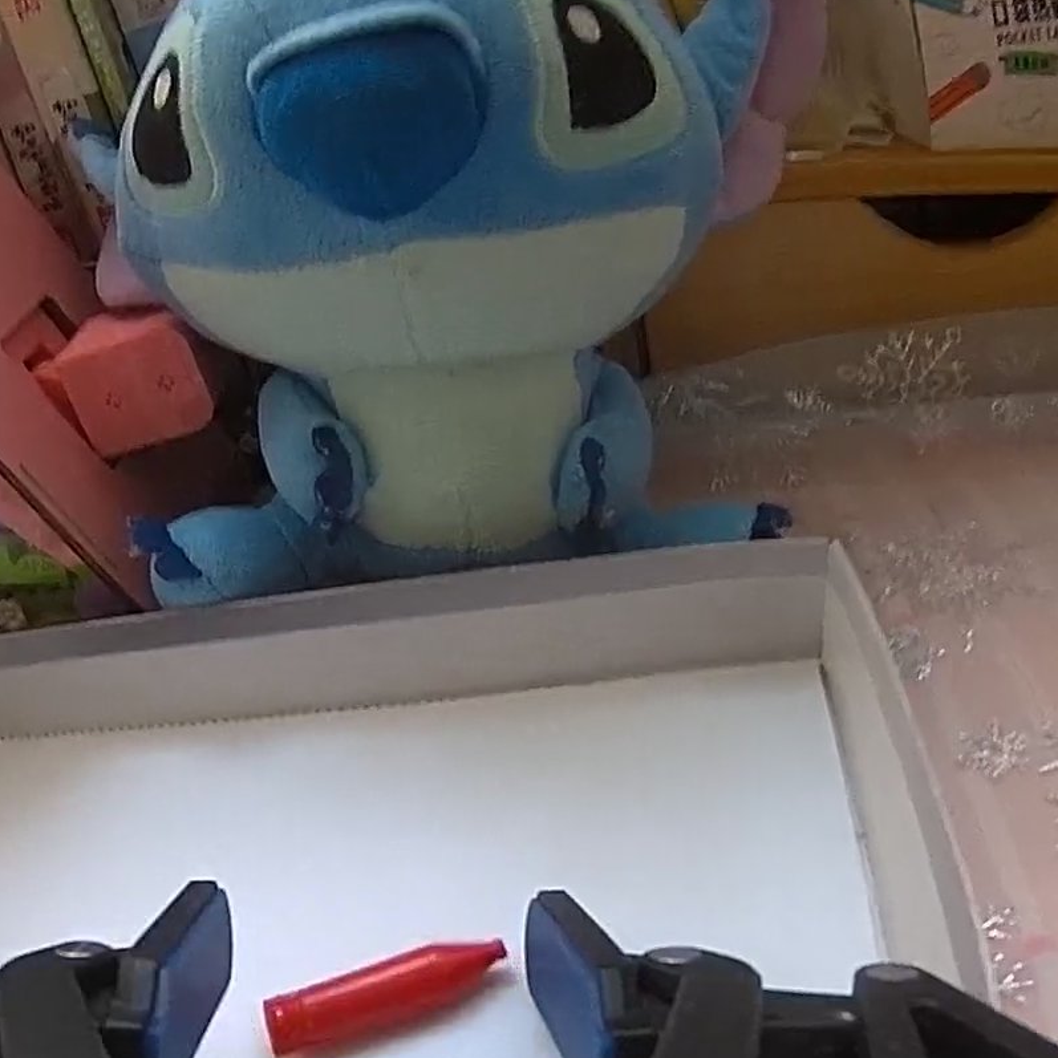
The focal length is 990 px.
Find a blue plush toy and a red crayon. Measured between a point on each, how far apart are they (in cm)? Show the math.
Blue plush toy: pixel (417, 149), depth ≈ 17.6 cm
Red crayon: pixel (388, 993), depth ≈ 17.0 cm
Offset in the image plane ≈ 16.0 cm
Depth offset = 17.6 - 17.0 = 0.6 cm
Total distance = √(offset in the image plane² + depth offset²) = √(16.0² + 0.6²) = 16.0 cm
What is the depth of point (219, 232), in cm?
19.9
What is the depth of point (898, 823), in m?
0.15
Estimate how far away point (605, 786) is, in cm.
20.4
